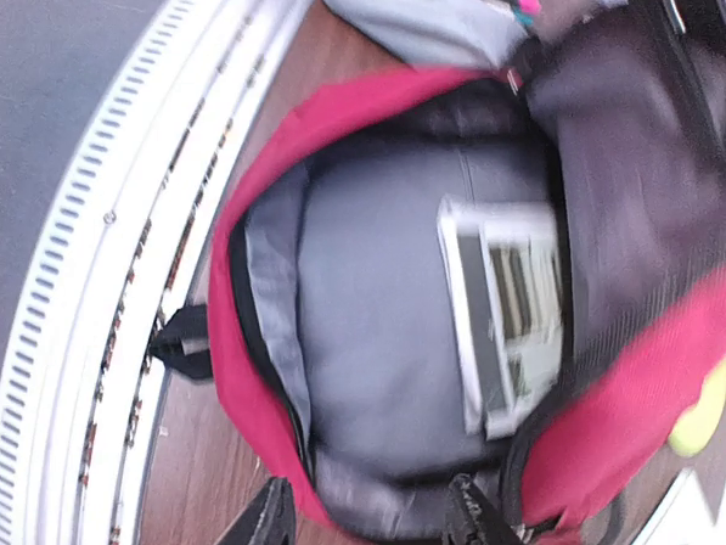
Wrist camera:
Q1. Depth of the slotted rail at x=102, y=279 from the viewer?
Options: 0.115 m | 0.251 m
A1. 0.251 m

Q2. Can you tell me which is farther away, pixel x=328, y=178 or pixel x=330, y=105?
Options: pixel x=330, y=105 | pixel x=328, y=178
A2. pixel x=328, y=178

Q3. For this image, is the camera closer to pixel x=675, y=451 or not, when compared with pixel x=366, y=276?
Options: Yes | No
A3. No

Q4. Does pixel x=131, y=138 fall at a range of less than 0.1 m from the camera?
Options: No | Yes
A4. No

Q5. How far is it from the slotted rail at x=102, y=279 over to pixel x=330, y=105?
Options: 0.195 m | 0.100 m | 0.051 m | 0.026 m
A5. 0.195 m

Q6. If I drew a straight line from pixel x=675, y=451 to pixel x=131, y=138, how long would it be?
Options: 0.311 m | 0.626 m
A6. 0.626 m

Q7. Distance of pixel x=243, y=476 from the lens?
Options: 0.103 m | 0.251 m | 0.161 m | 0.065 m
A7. 0.251 m

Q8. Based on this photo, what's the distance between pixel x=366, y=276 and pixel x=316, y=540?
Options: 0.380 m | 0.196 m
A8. 0.196 m

